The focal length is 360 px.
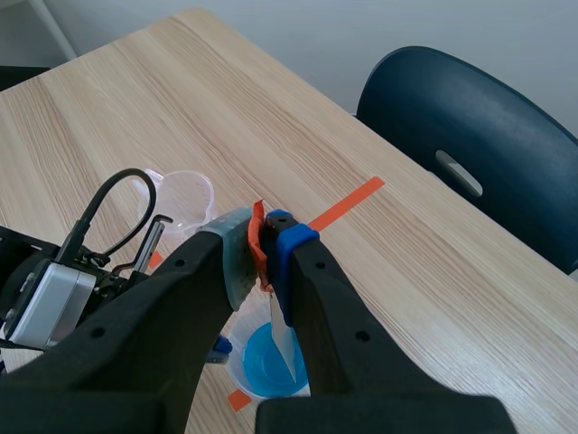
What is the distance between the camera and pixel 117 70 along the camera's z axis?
2.392 ft

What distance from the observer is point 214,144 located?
0.594 m

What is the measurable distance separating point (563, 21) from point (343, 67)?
0.484 m

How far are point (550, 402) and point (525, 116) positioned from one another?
14.17 inches

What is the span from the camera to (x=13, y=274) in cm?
25.8

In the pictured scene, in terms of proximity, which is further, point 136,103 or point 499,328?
point 136,103

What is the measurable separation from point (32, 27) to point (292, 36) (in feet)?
3.554

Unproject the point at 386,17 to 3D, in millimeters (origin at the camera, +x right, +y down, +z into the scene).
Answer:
(211, -452, 802)

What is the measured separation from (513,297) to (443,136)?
28.1cm

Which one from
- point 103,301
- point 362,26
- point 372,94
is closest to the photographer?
point 103,301

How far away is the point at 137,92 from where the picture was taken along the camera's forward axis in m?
0.683

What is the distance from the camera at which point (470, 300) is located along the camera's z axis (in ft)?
1.390

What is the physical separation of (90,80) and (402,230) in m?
0.684

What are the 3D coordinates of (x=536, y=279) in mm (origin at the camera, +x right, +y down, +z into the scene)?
(298, 80, 429)

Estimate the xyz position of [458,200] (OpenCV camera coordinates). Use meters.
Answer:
(0.231, -0.021, 0.497)

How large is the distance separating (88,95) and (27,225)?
299 mm

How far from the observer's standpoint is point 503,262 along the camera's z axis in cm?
44.4

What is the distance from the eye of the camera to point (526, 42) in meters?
0.690

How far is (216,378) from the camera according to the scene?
0.400 meters

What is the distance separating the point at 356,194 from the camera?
0.517 m

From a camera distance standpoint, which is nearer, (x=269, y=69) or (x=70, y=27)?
(x=269, y=69)

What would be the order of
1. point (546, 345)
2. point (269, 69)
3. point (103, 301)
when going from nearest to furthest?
point (103, 301) → point (546, 345) → point (269, 69)
